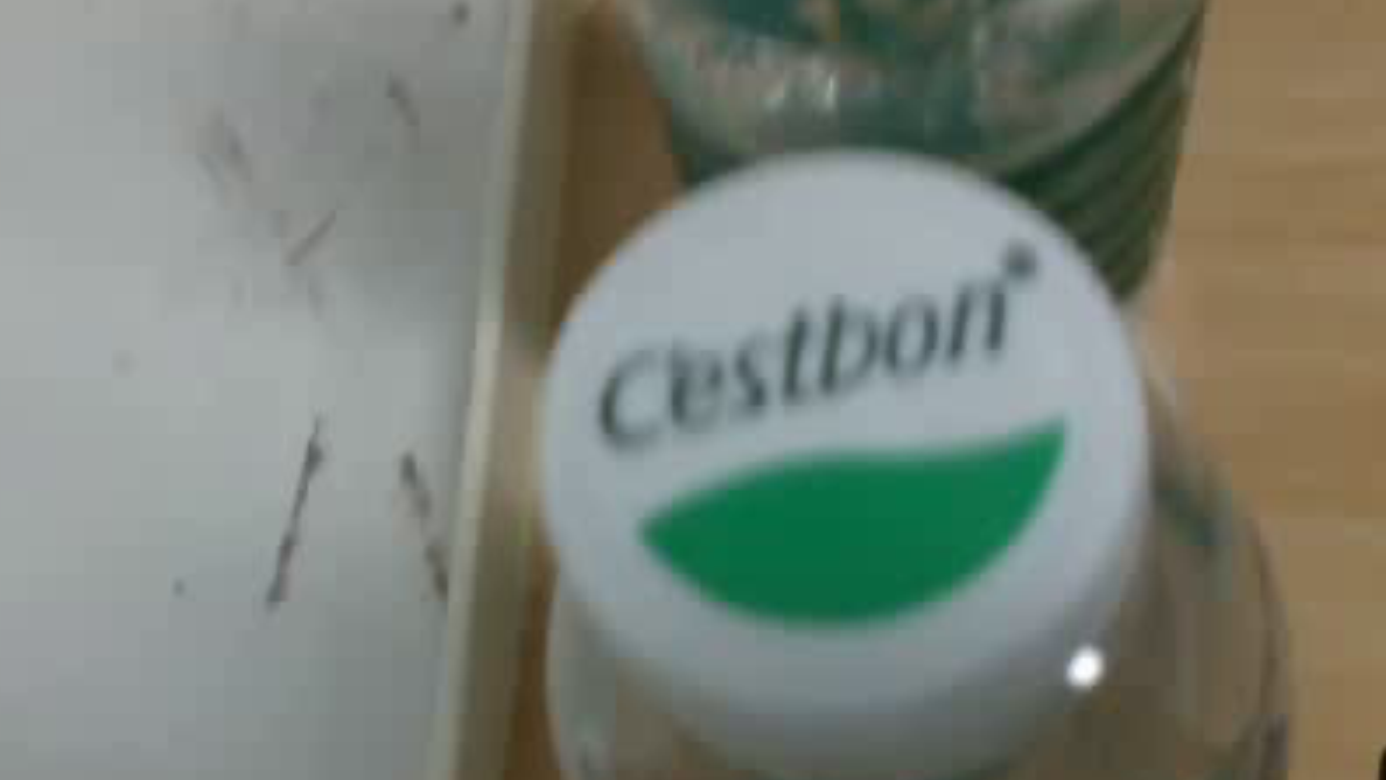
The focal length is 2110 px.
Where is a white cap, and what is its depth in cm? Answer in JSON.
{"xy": [852, 428], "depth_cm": 10.7}
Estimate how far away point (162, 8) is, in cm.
34.9
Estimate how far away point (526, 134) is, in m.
0.309
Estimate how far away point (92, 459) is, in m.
0.328
